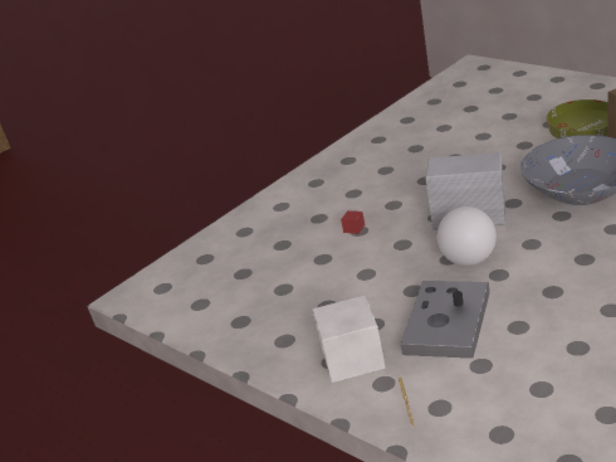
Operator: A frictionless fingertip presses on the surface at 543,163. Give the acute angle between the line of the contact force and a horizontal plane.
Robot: 44 deg
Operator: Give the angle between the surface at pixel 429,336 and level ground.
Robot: 0 deg
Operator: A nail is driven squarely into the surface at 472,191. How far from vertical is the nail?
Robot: 90 deg
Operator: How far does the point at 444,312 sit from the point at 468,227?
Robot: 9 cm
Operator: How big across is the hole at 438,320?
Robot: 2 cm
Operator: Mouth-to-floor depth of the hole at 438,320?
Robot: 1 cm
